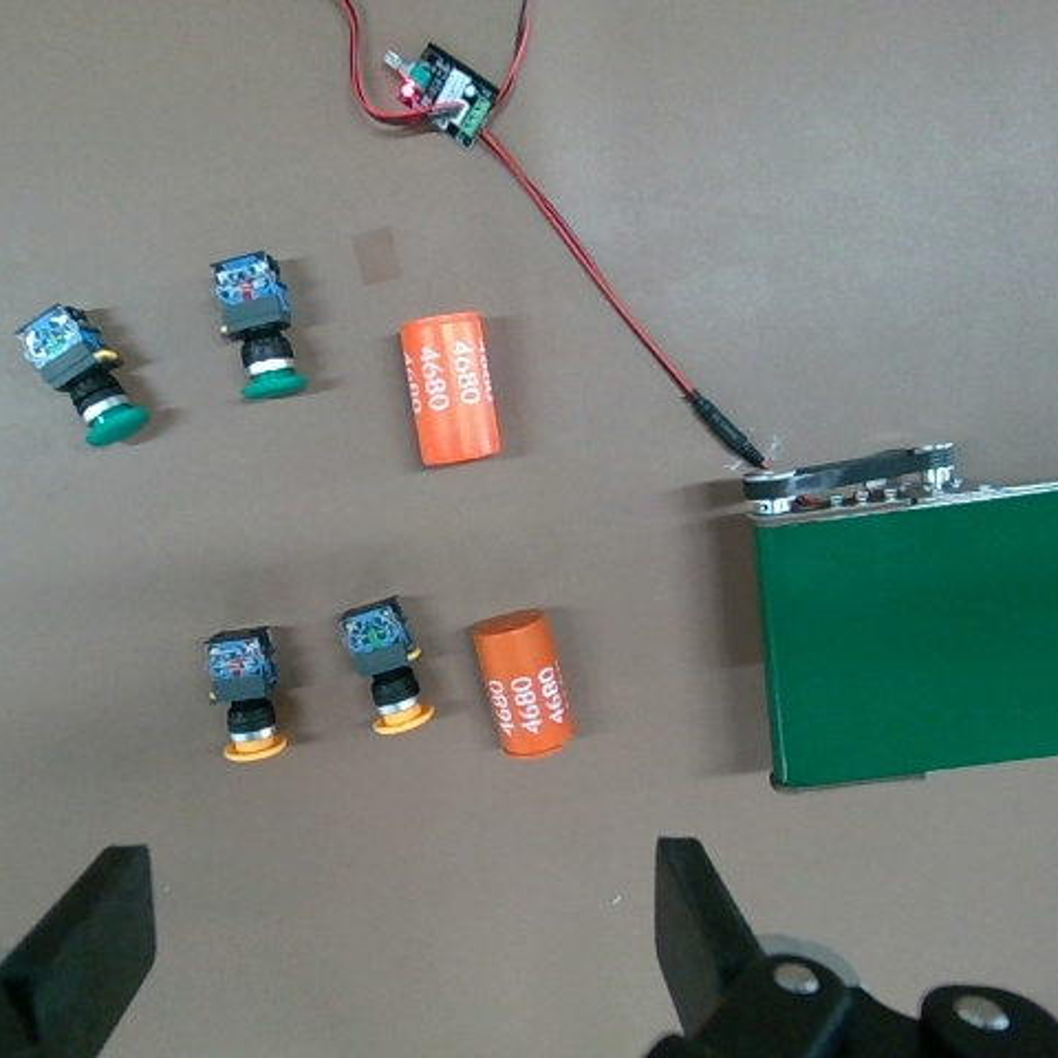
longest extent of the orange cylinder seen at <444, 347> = 0.081 m
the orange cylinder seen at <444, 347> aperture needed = 0.046 m
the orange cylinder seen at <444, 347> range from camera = 0.469 m
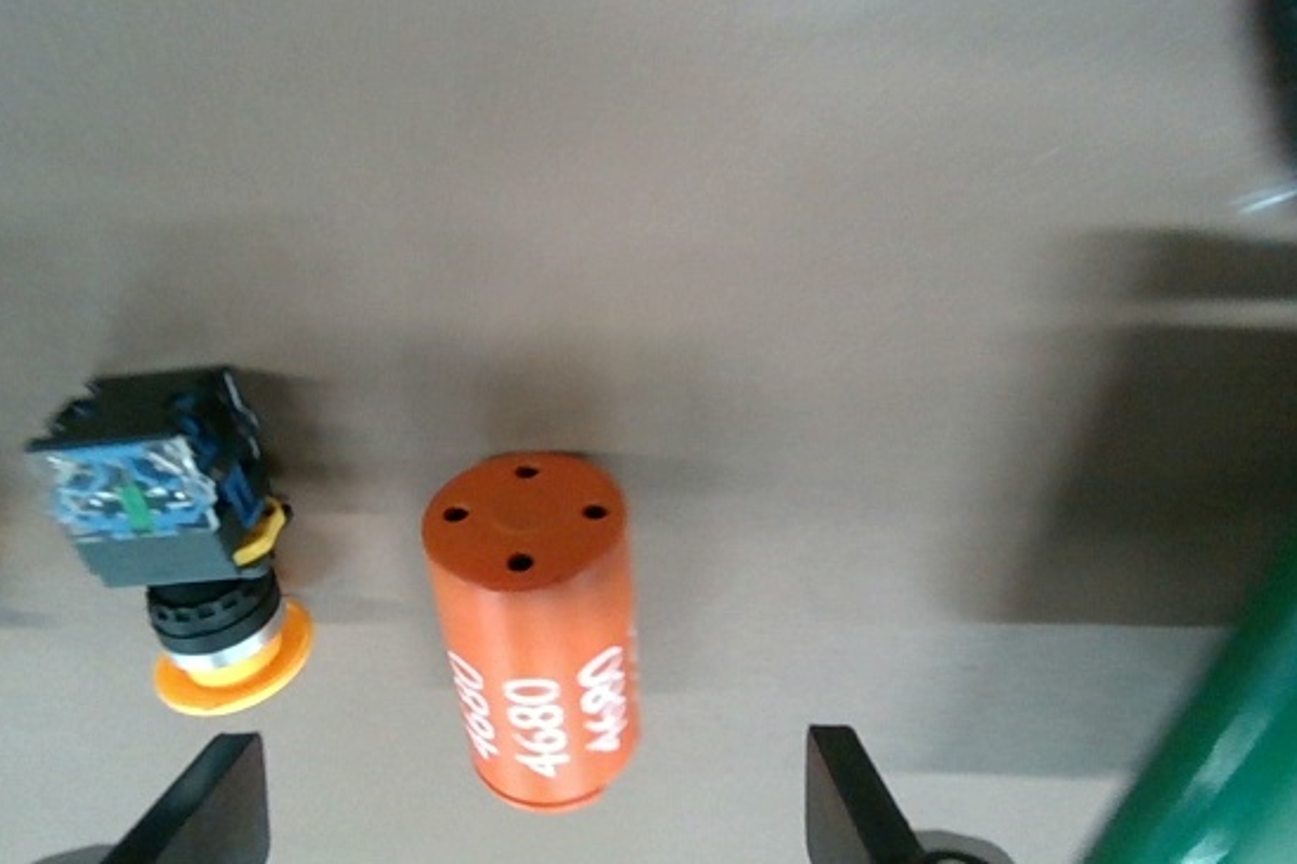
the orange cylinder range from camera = 0.198 m
